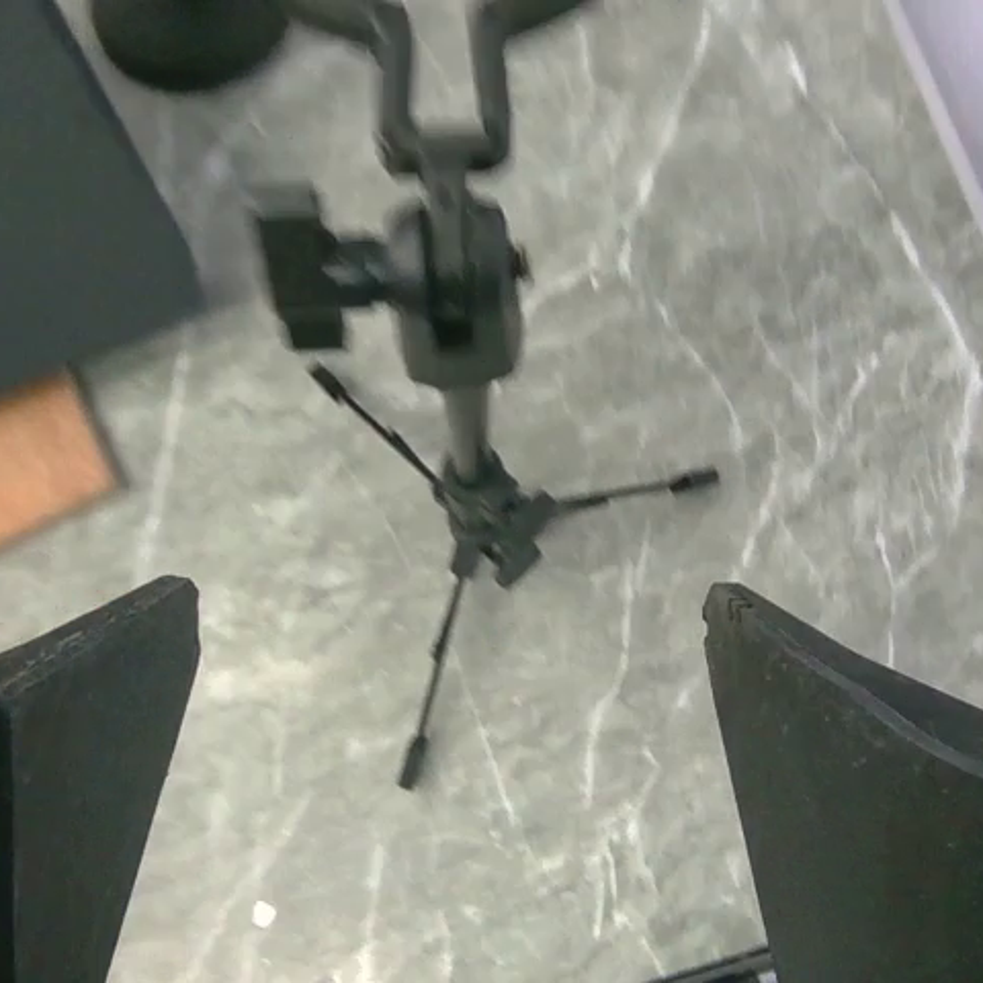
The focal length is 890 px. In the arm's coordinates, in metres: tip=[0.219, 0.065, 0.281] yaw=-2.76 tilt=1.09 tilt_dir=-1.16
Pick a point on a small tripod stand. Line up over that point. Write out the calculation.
Small tripod stand: at (443, 271)
Going straight down, the gripper lands at: (498, 655)
Error right in the picture ≈ 0.003 m
Error up in the picture ≈ 0.040 m
Picture right, in the arm's axes = (cos(yaw), sin(yaw)) = (cos(-2.76), sin(-2.76)) = (-0.928, -0.372)
Picture up, in the arm's axes = (-sin(yaw), cos(yaw)) = (0.372, -0.928)
Move = error right × picture right + error up × picture up = 0.003 × (-0.928, -0.372) + 0.040 × (0.372, -0.928) = (0.012, -0.038) m
New position = tip + move = (0.219, 0.065) + (0.012, -0.038) = (0.231, 0.027) m
Length of the move = √(0.012² + (-0.038)²) = 0.040 m
Lined up before moving (within 0.02 m)? 0.040 ≥ 0.02, so no
